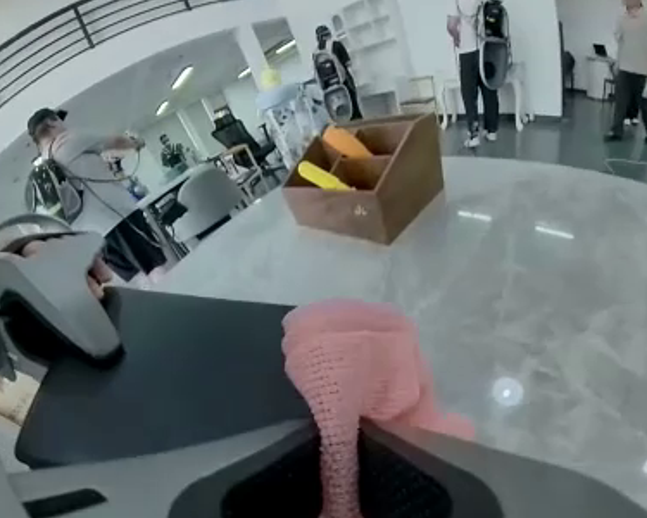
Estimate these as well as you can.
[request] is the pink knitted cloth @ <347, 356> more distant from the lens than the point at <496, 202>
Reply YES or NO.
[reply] NO
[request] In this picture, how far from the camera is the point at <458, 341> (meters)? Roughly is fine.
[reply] 0.18
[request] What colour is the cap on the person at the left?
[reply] The cap is black.
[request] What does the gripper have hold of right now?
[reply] It seems to be holding a pink, textured cloth between its jaws.
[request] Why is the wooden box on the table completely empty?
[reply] It isn't empty; there are orange and yellow objects in it.
